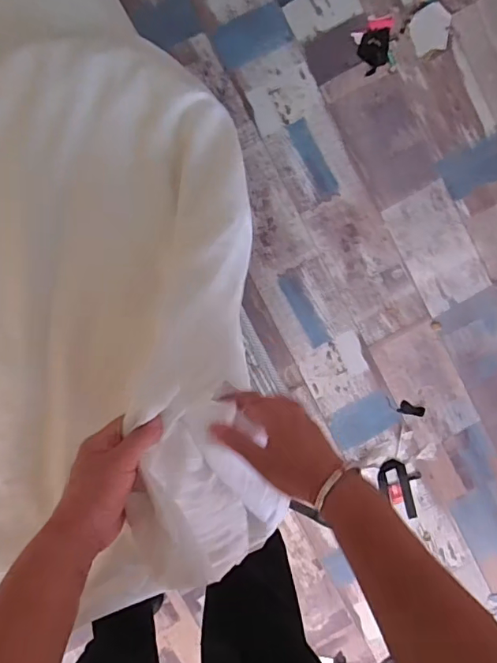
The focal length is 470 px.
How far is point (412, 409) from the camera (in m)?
1.163
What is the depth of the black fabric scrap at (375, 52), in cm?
107.8
